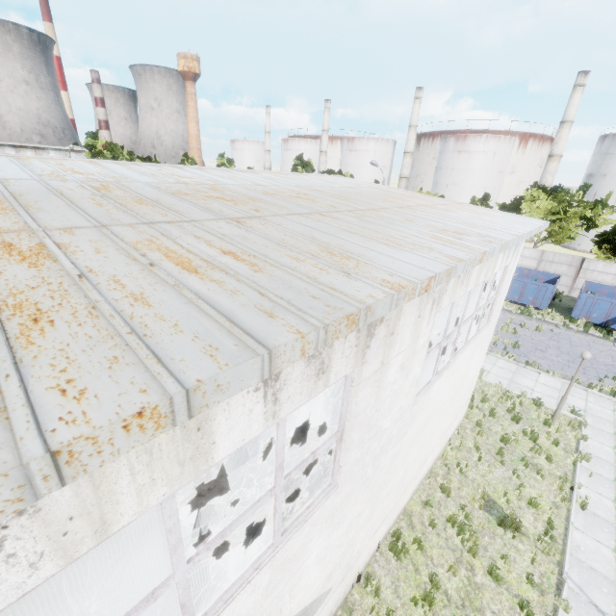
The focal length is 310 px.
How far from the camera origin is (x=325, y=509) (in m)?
4.39

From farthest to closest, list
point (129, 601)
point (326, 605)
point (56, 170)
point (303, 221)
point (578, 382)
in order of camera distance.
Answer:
point (578, 382)
point (129, 601)
point (326, 605)
point (56, 170)
point (303, 221)

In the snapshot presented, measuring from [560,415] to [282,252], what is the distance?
1624 centimetres

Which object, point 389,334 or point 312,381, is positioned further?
point 389,334

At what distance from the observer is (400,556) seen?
8.04 meters

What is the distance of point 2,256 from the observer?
2326 millimetres

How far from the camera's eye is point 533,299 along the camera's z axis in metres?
25.0

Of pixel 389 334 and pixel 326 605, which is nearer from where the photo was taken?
pixel 389 334

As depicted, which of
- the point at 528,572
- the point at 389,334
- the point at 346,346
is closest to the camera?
the point at 346,346

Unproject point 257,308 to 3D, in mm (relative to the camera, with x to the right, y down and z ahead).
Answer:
(-357, 3, 2176)

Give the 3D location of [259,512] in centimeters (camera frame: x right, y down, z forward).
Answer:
(-123, 517, 778)

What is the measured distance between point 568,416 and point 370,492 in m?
12.9

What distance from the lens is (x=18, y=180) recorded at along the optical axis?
456 cm

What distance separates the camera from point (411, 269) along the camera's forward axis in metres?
3.44

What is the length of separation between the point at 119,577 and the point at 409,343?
869cm

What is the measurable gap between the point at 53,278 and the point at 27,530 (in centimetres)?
149

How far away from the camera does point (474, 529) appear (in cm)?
884

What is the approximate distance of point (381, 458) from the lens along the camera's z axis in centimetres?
567

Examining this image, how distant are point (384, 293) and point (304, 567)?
4358mm

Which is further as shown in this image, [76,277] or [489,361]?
[489,361]

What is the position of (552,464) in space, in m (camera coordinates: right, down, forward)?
(8.85, 5.65, 11.13)

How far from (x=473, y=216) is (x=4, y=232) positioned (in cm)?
929

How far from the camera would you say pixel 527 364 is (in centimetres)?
1692
